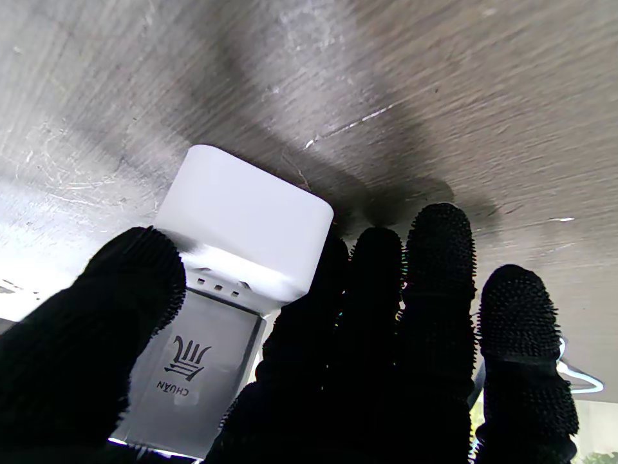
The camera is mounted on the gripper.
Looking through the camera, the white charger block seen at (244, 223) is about 89 mm away.
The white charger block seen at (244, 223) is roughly 41 mm across.
